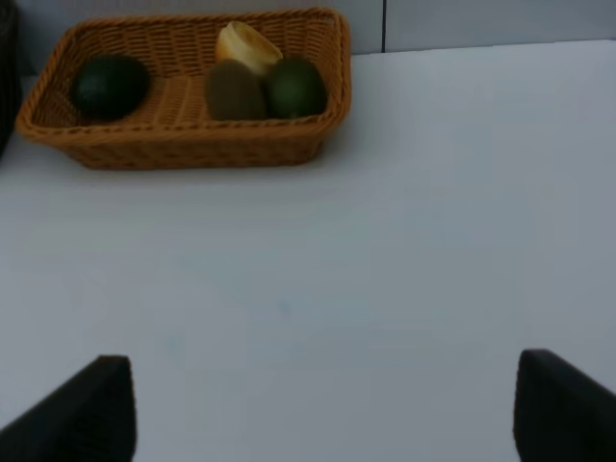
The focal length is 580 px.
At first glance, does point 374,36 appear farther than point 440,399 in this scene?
Yes

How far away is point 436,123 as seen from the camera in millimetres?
586

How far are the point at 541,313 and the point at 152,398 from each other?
11.37 inches

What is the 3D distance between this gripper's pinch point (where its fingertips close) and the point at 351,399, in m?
0.294

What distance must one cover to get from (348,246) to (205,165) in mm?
163

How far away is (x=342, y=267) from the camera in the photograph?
18.60 inches

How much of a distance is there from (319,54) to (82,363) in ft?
1.288

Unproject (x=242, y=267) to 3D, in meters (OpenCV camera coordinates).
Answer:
(-0.056, 0.029, 0.478)

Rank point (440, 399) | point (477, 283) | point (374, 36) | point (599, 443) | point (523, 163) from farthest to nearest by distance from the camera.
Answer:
1. point (374, 36)
2. point (523, 163)
3. point (477, 283)
4. point (440, 399)
5. point (599, 443)

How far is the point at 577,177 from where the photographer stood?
53.3 centimetres

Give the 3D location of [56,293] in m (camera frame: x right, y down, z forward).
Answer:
(-0.201, 0.048, 0.469)

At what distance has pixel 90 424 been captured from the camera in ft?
0.325

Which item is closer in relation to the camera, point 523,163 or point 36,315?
point 36,315

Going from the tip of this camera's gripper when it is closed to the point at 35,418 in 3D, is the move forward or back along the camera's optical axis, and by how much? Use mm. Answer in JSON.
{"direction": "back", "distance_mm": 28}

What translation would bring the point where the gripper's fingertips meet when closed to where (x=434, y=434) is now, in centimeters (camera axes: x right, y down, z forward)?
(7.8, 10.2, 26.5)

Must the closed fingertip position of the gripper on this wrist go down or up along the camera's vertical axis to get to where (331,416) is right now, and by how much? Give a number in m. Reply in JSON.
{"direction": "down", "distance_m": 0.094}

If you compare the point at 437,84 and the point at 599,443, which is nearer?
the point at 599,443

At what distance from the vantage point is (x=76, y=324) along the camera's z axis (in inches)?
17.57

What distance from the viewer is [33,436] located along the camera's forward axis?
8.7 centimetres

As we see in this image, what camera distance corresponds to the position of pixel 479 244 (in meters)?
0.486

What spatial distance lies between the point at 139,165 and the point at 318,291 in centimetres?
21.9

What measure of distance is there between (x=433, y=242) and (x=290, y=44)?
289mm

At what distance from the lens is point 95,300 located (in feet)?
1.517

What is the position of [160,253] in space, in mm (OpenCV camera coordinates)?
(-124, 18, 488)

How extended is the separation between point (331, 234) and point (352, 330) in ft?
0.309

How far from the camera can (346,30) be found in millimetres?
594

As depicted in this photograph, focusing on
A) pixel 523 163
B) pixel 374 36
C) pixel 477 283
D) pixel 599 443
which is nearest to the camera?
pixel 599 443
